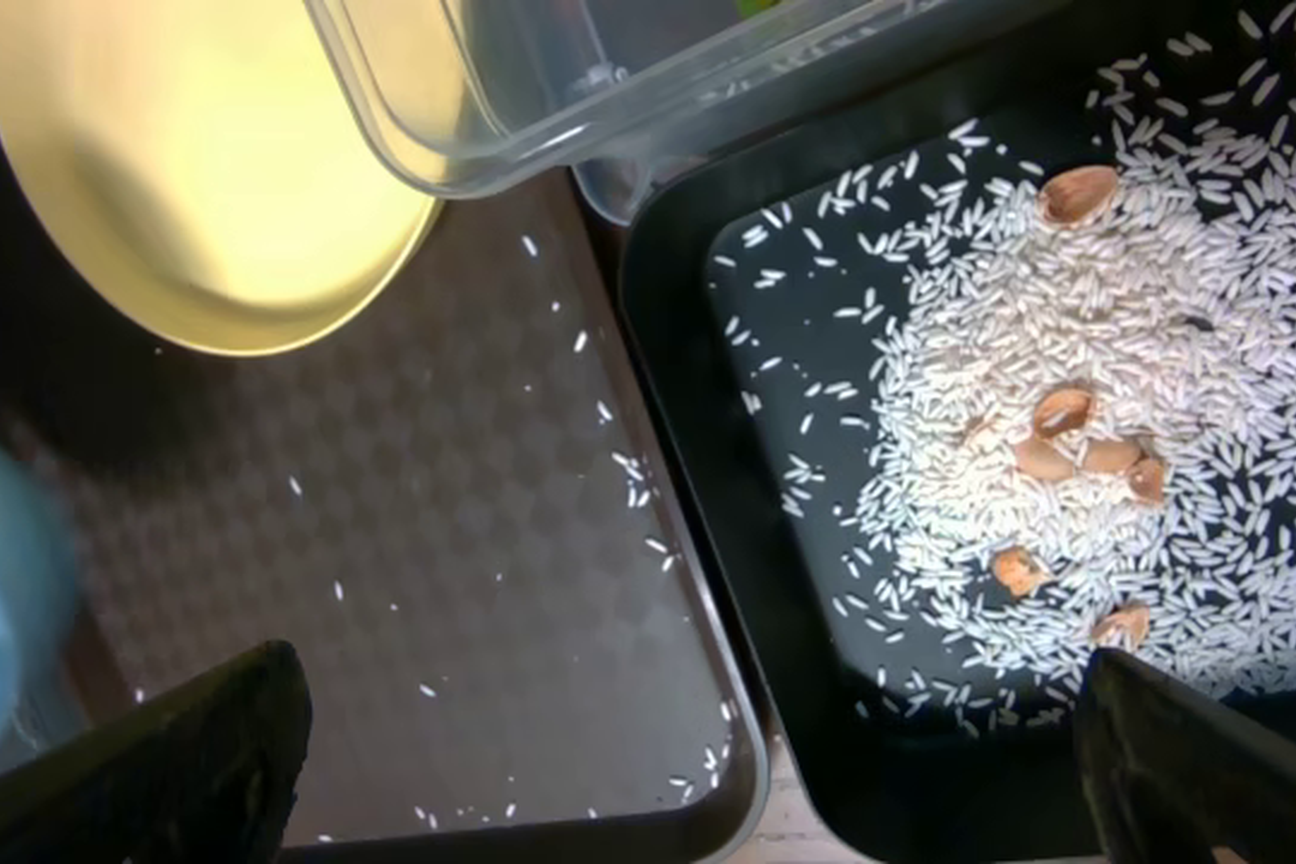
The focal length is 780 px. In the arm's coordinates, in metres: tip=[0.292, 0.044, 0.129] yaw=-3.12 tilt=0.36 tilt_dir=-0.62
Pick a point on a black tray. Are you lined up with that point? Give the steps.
Black tray: at (932, 795)
Spot straight below the gripper: (823, 452)
Gap right in the image ≈ 0.036 m
Gap up in the image ≈ -0.095 m
Image right, in the arm's axes = (cos(yaw), sin(yaw)) = (cos(-3.12), sin(-3.12)) = (-1.000, -0.022)
Image up, in the arm's axes = (-sin(yaw), cos(yaw)) = (0.022, -1.000)
Move = gap right × image right + gap up × image up = 0.036 × (-1.000, -0.022) + (-0.095) × (0.022, -1.000) = (-0.038, 0.094) m
Goal = tip + move = (0.292, 0.044) + (-0.038, 0.094) = (0.254, 0.138) m
Length of the move = √((-0.038)² + 0.094²) = 0.101 m
Lined up (within 0.02 m)? 0.101 ≥ 0.02, so no
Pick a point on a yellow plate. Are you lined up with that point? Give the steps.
Yellow plate: at (222, 205)
Spot straight below the gripper: (823, 452)
Gap right in the image ≈ -0.205 m
Gap up in the image ≈ 0.072 m
Image right, in the arm's axes = (cos(yaw), sin(yaw)) = (cos(-3.12), sin(-3.12)) = (-1.000, -0.022)
Image up, in the arm's axes = (-sin(yaw), cos(yaw)) = (0.022, -1.000)
Move = gap right × image right + gap up × image up = -0.205 × (-1.000, -0.022) + 0.072 × (0.022, -1.000) = (0.207, -0.067) m
Goal = tip + move = (0.292, 0.044) + (0.207, -0.067) = (0.499, -0.023) m
Length of the move = √(0.207² + (-0.067)²) = 0.218 m
Lined up (within 0.02 m)? 0.218 ≥ 0.02, so no
